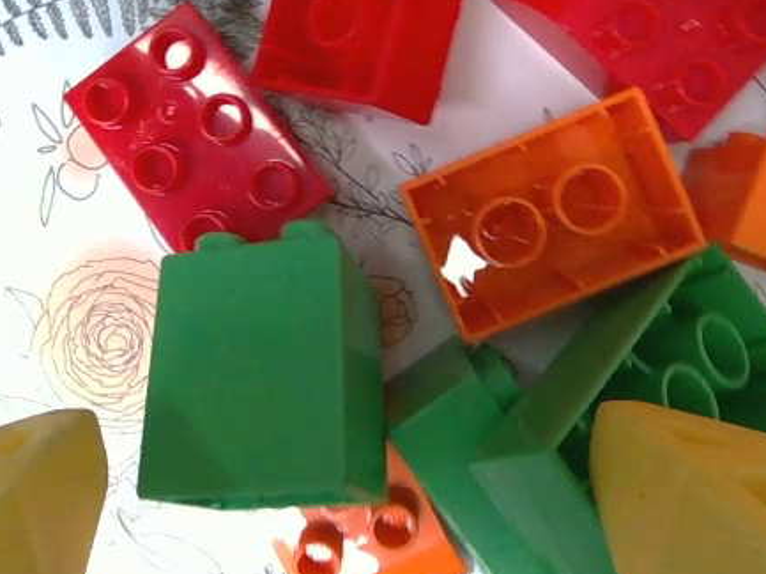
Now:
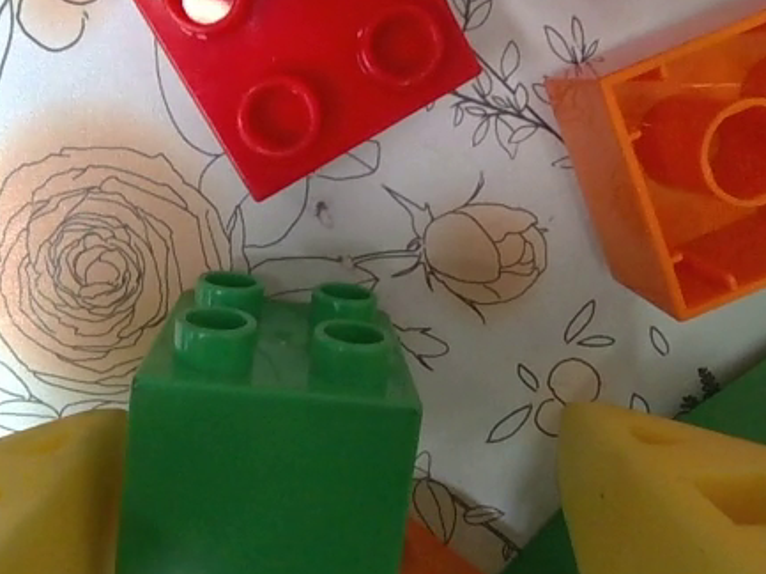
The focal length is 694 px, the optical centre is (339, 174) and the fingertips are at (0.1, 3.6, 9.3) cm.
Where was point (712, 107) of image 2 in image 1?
[480, 203]
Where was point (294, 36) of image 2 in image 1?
[210, 187]
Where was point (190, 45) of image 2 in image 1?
[151, 199]
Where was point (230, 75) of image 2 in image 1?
[175, 214]
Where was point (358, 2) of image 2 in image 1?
[244, 164]
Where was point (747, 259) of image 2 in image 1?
[515, 303]
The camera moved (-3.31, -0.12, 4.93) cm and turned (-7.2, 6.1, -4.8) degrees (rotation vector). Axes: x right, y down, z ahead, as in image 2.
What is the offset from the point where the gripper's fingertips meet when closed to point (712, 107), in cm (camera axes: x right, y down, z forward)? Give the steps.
Match in image 1: (480, 203)
Lens distortion: small
With the camera's turn undone = (480, 203) rotated by (7.2, -6.1, 4.8) degrees = (405, 124)
Shift in x = 405 - 712 = -307 px
Pixels from centre = 405 - 339 = 66 px
Depth = (focal length * move right - pixels from centre * move ahead) / shift = (694 * (-3.31) - 66 * 4.93) / (-307) = (-2297.14 - 325.38) / (-307) = -2622.52 / (-307) = 8.5 cm
Right of the camera = (x - centre x) * depth / focal length = (712 - 339) * 8.5 / 694 = 4.6 cm
Down from the camera = (y - centre y) * depth / focal length = (107 - 174) * 8.5 / 694 = -0.8 cm
From the fingertips = (right, down, depth) - fingertips = (4.6, -0.8, 8.5) - (0.1, 3.6, 9.3) = (4.5, -4.4, -0.8) cm
Between the fingers? no
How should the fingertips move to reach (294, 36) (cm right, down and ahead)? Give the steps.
Match in image 1: (210, 187)
Lens distortion: small
With the camera's turn undone = (210, 187) rotated by (7.2, -6.1, 4.8) degrees = (134, 84)
Shift in x = 134 - 294 = -160 px
Pixels from centre = 134 - 339 = -205 px
Depth = (focal length * move right - pixels from centre * move ahead) / shift = (694 * (-3.31) - (-205) * 4.93) / (-160) = (-2297.14 - (-1010.65)) / (-160) = -1286.49 / (-160) = 8.0 cm
Right of the camera = (x - centre x) * depth / focal length = (294 - 339) * 8.0 / 694 = -0.5 cm
Down from the camera = (y - centre y) * depth / focal length = (36 - 174) * 8.0 / 694 = -1.6 cm
From the fingertips = (right, down, depth) - fingertips = (-0.5, -1.6, 8.0) - (0.1, 3.6, 9.3) = (-0.6, -5.2, -1.3) cm
Between the fingers? no
